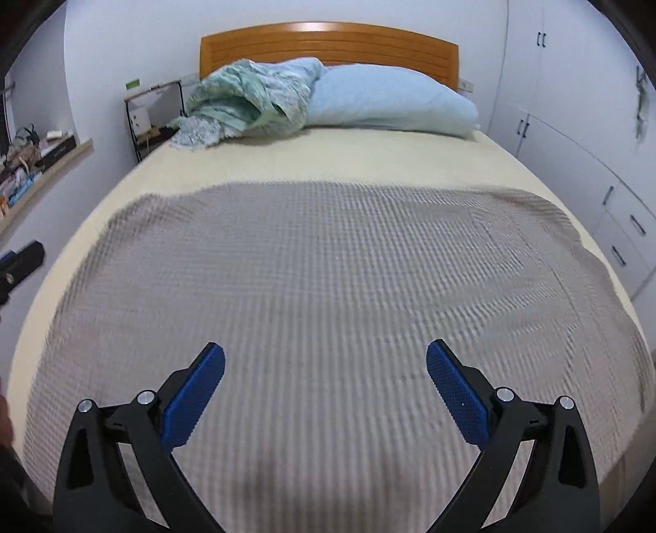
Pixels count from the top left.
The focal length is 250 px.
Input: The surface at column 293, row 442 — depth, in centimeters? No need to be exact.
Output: 21
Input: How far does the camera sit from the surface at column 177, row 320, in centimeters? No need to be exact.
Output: 30
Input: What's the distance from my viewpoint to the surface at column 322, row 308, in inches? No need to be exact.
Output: 13
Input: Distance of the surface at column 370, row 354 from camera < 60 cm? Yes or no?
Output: yes
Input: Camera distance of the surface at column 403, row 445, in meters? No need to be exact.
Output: 0.21
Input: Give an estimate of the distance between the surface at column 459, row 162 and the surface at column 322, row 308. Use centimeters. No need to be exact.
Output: 75
